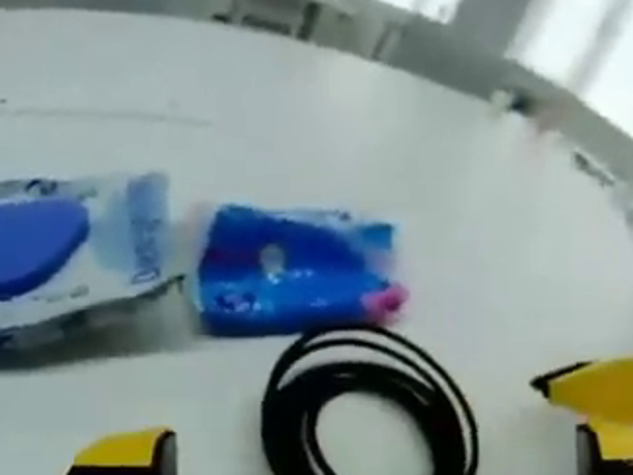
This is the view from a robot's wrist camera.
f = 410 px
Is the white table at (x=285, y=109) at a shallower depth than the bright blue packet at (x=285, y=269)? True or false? False.
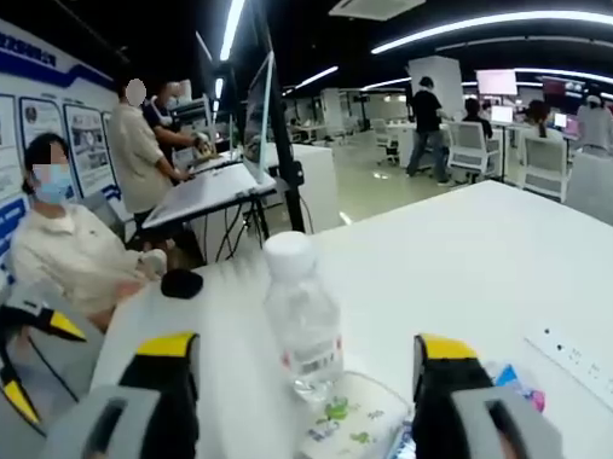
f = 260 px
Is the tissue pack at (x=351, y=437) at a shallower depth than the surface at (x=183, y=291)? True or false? True.
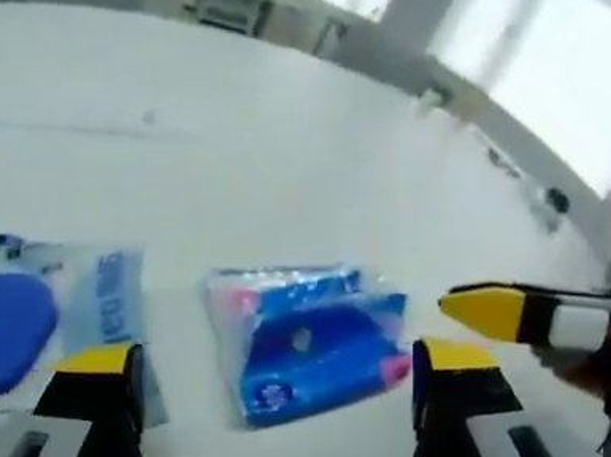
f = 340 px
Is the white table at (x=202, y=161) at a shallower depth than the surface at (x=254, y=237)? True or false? False.
